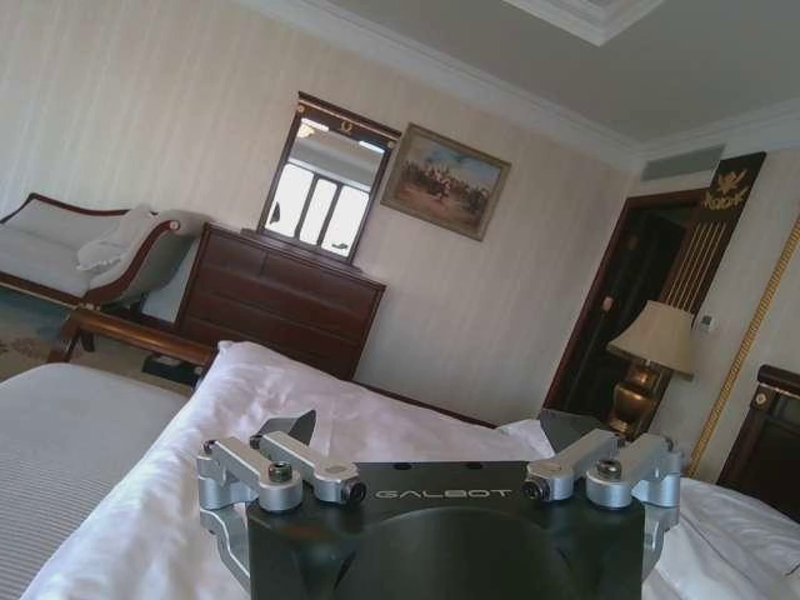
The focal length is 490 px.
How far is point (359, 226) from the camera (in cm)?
341.9
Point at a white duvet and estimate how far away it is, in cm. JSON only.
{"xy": [143, 546], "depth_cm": 62.4}
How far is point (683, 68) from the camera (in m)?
2.488
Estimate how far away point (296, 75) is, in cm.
324.9
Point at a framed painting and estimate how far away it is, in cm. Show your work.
Pixel: (443, 181)
Edge pixels: (394, 162), (497, 201)
Size in the image = √((497 − 394)² + (201 − 162)²) = 110 px
Physical size ≈ 78.8 cm
Distance = focal length × physical size / size in the image = 490 × 78.8 / 110 = 351.0 cm
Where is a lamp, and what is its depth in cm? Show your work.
Pixel: (656, 340)
Edge pixels: (613, 399), (691, 315)
Size in the image = √((691 − 613)² + (399 − 315)²) = 115 px
Physical size ≈ 57.1 cm
Distance = focal length × physical size / size in the image = 490 × 57.1 / 115 = 243.3 cm
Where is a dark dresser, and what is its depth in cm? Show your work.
Pixel: (268, 293)
Edge pixels: (191, 277), (369, 330)
Size in the image = √((369 − 191)² + (330 − 277)²) = 186 px
Physical size ≈ 111.3 cm
Distance = focal length × physical size / size in the image = 490 × 111.3 / 186 = 293.2 cm
